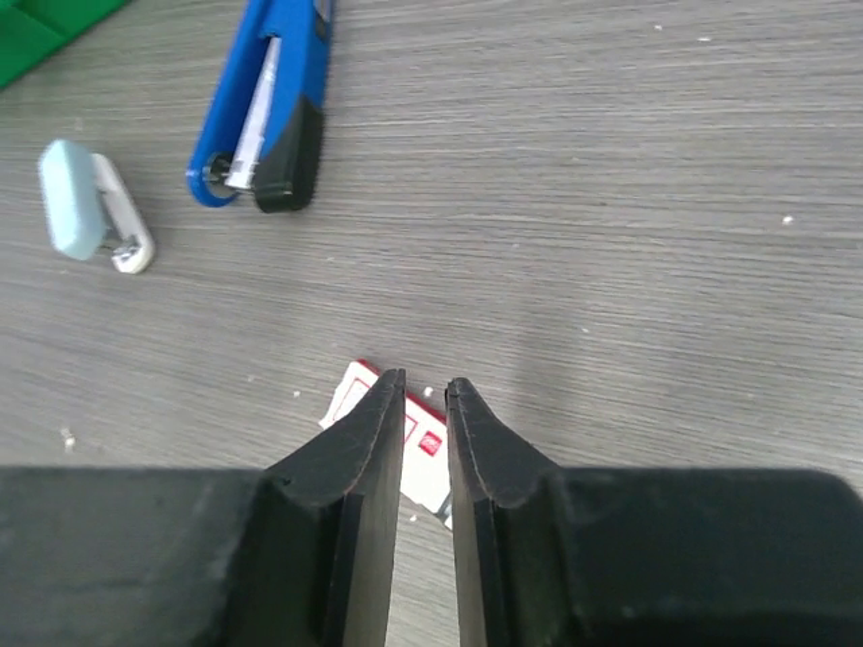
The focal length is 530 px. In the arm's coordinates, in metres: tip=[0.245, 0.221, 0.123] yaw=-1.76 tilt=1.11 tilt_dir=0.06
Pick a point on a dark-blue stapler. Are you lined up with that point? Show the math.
Dark-blue stapler: at (263, 109)
Going straight down, the gripper lands at: (526, 399)
Offset right in the image ≈ -0.141 m
Offset up in the image ≈ 0.163 m
Image right, in the arm's axes = (cos(yaw), sin(yaw)) = (cos(-1.76), sin(-1.76)) = (-0.188, -0.982)
Image up, in the arm's axes = (-sin(yaw), cos(yaw)) = (0.982, -0.188)
Move = offset right × image right + offset up × image up = -0.141 × (-0.188, -0.982) + 0.163 × (0.982, -0.188) = (0.187, 0.108) m
Goal = tip + move = (0.245, 0.221) + (0.187, 0.108) = (0.432, 0.329) m
Distance to move = √(0.187² + 0.108²) = 0.216 m
Lined up (within 0.02 m)? 0.216 ≥ 0.02, so no
